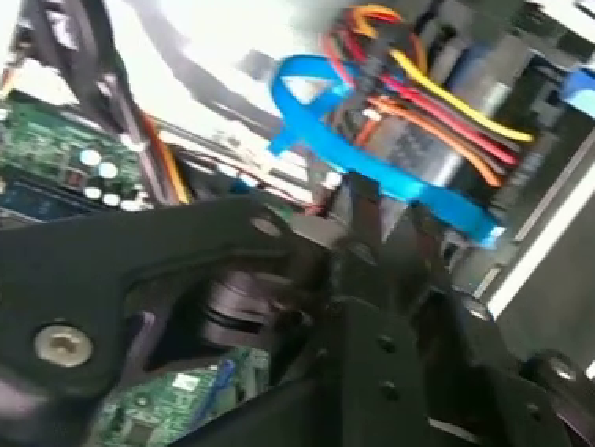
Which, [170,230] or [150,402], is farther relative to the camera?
[150,402]

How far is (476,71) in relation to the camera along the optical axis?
190 mm

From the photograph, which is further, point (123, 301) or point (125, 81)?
point (125, 81)

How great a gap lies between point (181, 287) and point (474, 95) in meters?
0.120

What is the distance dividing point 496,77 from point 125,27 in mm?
191

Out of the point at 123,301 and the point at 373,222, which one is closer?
the point at 123,301

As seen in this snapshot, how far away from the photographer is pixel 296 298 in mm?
115

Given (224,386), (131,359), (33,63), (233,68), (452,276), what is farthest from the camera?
(224,386)

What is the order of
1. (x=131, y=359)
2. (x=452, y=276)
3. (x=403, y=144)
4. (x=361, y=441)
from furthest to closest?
(x=403, y=144) → (x=452, y=276) → (x=131, y=359) → (x=361, y=441)

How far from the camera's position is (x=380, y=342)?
9.3cm

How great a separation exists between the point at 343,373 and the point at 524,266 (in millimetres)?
130

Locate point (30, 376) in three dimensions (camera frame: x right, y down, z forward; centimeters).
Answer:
(-2.8, 1.6, 6.8)

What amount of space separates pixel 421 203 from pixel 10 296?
0.350ft

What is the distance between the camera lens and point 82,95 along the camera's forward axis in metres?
0.228

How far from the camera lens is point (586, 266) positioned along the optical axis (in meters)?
0.246

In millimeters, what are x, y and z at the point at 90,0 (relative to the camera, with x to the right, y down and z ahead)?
(-56, -61, 177)

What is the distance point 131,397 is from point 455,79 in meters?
0.287

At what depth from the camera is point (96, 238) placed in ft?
0.303

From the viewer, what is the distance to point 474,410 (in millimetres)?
96

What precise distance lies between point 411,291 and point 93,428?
0.249 ft

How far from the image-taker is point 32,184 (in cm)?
30.8

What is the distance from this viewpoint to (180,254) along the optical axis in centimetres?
9.7

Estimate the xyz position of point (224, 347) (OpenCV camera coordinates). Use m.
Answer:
(-0.013, 0.022, 0.112)
